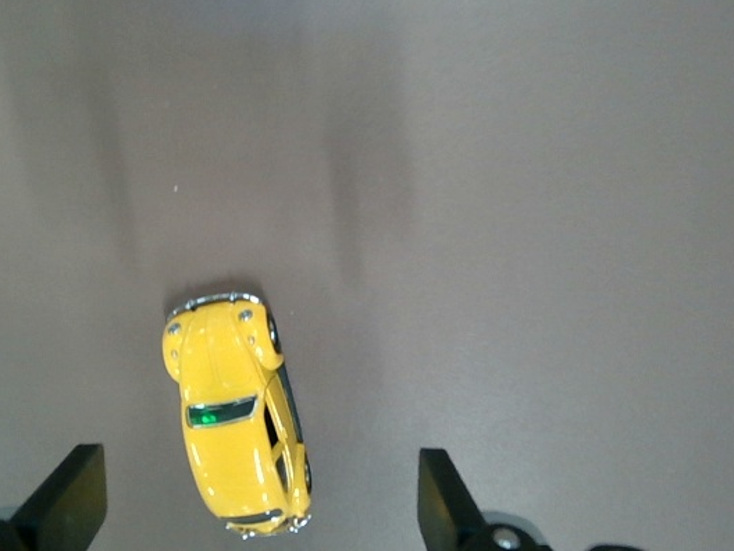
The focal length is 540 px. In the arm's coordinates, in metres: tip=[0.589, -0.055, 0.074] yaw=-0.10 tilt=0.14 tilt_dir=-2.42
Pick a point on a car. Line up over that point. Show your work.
Car: at (235, 413)
Going straight down, the gripper lands at: (292, 362)
Offset right in the picture ≈ -0.019 m
Offset up in the picture ≈ -0.007 m
Picture right, in the arm's axes = (cos(yaw), sin(yaw)) = (cos(-0.10), sin(-0.10)) = (0.995, -0.100)
Picture up, in the arm's axes = (-sin(yaw), cos(yaw)) = (0.100, 0.995)
Move = offset right × picture right + offset up × picture up = -0.019 × (0.995, -0.100) + (-0.007) × (0.100, 0.995) = (-0.020, -0.005) m
New position = tip + move = (0.589, -0.055) + (-0.020, -0.005) = (0.569, -0.060) m
Length of the move = √((-0.020)² + (-0.005)²) = 0.021 m
Already lined up (within 0.02 m)? 0.021 ≥ 0.02, so no
